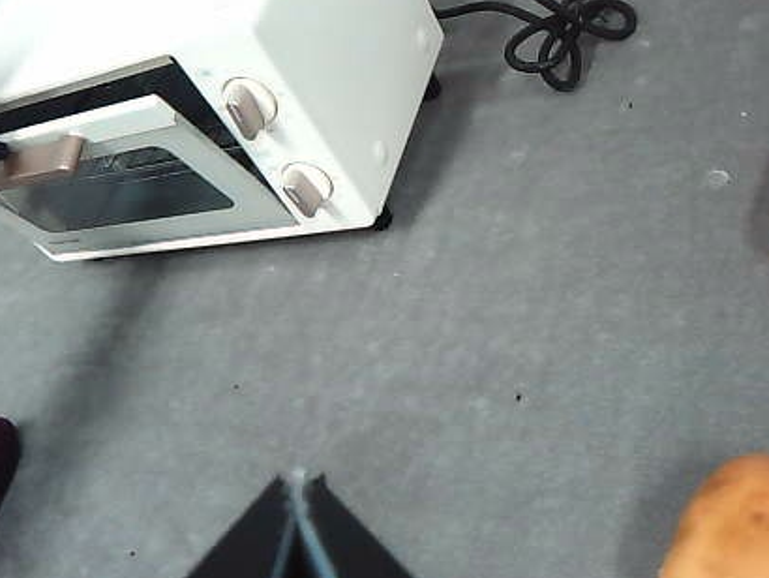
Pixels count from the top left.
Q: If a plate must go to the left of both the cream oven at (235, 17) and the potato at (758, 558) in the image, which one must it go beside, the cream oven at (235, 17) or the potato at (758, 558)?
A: the cream oven
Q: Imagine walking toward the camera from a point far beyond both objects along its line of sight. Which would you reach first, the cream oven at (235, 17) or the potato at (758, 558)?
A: the cream oven
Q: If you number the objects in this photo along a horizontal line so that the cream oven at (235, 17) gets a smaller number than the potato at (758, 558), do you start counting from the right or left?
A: left
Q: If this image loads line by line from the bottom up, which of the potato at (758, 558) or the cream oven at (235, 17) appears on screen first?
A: the potato
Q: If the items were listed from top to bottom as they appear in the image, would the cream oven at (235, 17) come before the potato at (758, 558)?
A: yes
